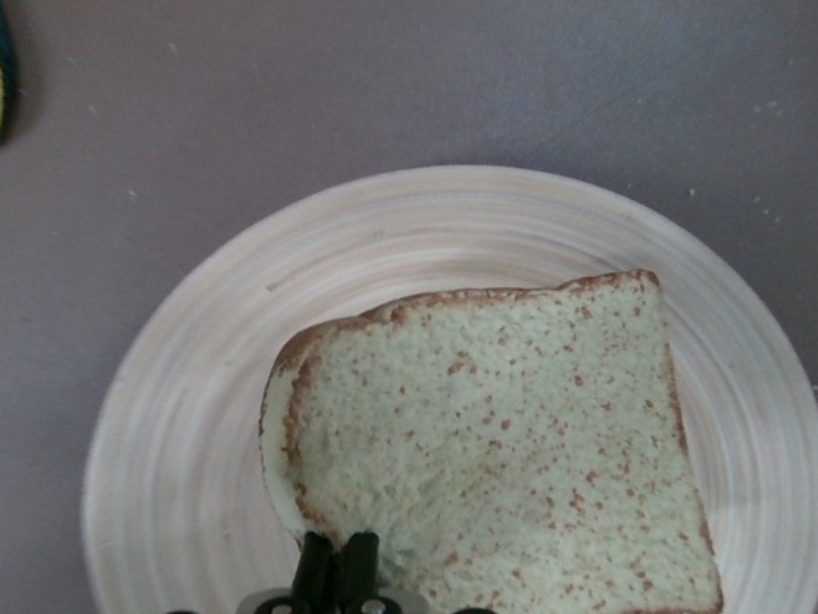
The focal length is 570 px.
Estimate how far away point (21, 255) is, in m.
0.24
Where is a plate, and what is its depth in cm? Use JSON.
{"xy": [184, 533], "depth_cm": 24.7}
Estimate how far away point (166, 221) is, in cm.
24.3
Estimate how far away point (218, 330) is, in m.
0.22
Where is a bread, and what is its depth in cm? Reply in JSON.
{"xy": [495, 430], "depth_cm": 16.7}
